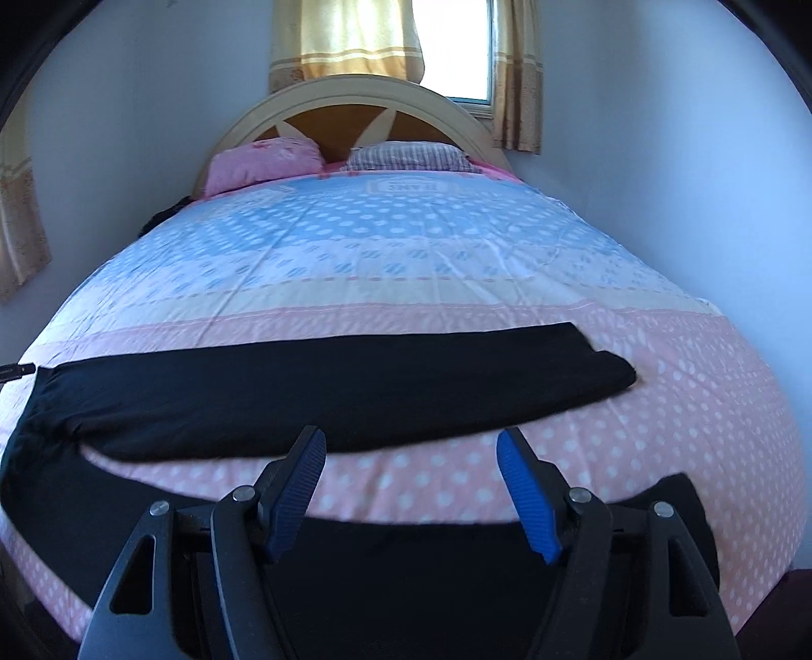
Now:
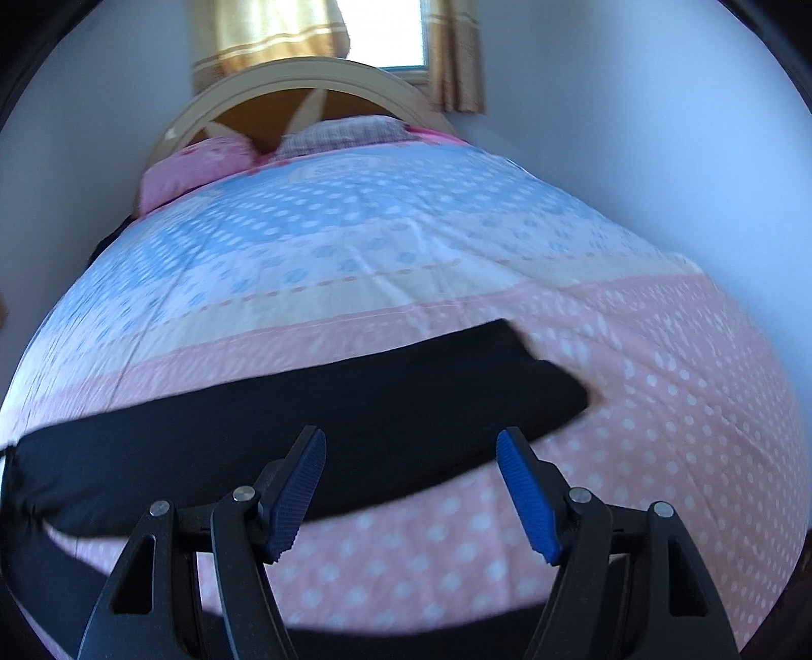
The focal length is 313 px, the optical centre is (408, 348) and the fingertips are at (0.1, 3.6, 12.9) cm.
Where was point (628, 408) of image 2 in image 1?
[660, 390]
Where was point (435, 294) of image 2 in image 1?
[516, 300]
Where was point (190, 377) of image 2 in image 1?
[300, 330]
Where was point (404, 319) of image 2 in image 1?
[495, 313]
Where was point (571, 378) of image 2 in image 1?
[624, 363]
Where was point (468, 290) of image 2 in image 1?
[541, 300]
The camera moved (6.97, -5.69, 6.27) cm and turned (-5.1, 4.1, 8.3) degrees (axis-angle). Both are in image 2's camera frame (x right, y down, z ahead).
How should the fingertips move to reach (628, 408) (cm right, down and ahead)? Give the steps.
In image 1: (660, 390)
Lens distortion: too large to triangulate
Depth ≈ 18.1 cm
Right of the camera ≈ 15.8 cm
Down from the camera ≈ 4.3 cm
Offset = (right, down, depth) - fingertips = (15.8, 4.3, 18.1) - (0.1, 3.6, 12.9) = (15.7, 0.7, 5.2) cm
If I closed now, would that point be between the fingertips? no
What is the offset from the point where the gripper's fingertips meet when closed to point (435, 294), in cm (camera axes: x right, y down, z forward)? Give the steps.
In image 1: (516, 300)
Lens distortion: too large to triangulate
Depth ≈ 30.5 cm
Right of the camera = (x - centre x) * depth / focal length = (435 - 408) * 30.5 / 313 = 2.6 cm
Down from the camera = (y - centre y) * depth / focal length = (294 - 348) * 30.5 / 313 = -5.3 cm
Offset = (right, down, depth) - fingertips = (2.6, -5.3, 30.5) - (0.1, 3.6, 12.9) = (2.5, -8.9, 17.6) cm
If I closed now, would that point be between the fingertips? no
